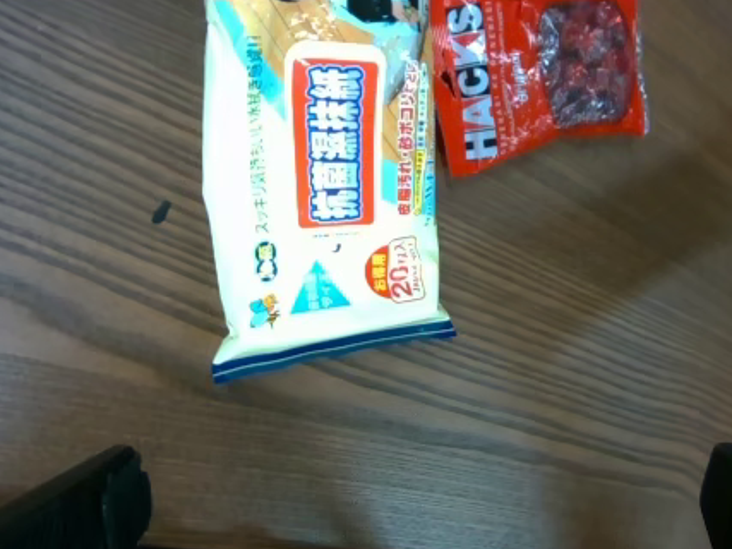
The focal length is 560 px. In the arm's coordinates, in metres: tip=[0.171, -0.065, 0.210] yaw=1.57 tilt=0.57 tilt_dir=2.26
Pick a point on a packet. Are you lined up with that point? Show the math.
Packet: at (319, 179)
Spot straight below the gripper: (242, 305)
Offset right in the image ≈ 0.038 m
Offset up in the image ≈ 0.063 m
Image right, in the arm's axes = (cos(yaw), sin(yaw)) = (cos(1.57), sin(1.57)) = (0.001, 1.000)
Image up, in the arm's axes = (-sin(yaw), cos(yaw)) = (-1.000, 0.001)
Move = offset right × image right + offset up × image up = 0.038 × (0.001, 1.000) + 0.063 × (-1.000, 0.001) = (-0.063, 0.038) m
Goal = tip + move = (0.171, -0.065) + (-0.063, 0.038) = (0.108, -0.027) m
Distance to move = √((-0.063)² + 0.038²) = 0.074 m
Lined up (within 0.02 m)? 0.074 ≥ 0.02, so no
